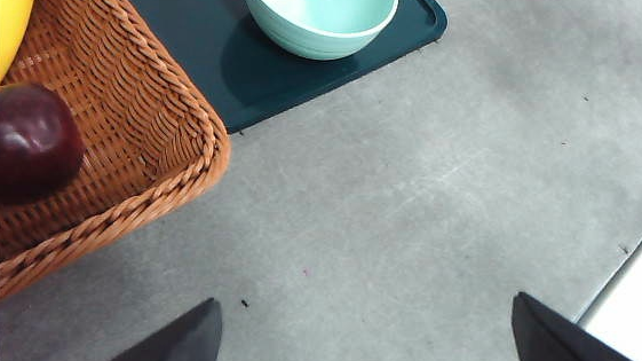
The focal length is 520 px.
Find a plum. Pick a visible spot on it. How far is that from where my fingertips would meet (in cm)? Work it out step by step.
Where the fingertips would meet: at (373, 310), depth ≈ 12.3 cm
Plum: at (31, 142), depth ≈ 25.3 cm
Forward = object depth − fingertip depth = 25.3 − 12.3 = 13.0 cm
Right of the fingertips ≈ -16.4 cm
Down from the fingertips ≈ -5.0 cm
Distance = √(forward² + right² + down²) = √(13.0² + (-16.4)² + (-5.0)²) = 21.5 cm
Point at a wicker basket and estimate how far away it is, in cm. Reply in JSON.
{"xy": [142, 127], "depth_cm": 32.2}
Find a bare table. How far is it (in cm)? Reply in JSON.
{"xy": [383, 219], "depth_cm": 38.0}
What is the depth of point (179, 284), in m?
0.311
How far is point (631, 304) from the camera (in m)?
0.423
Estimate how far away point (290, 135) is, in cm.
38.6
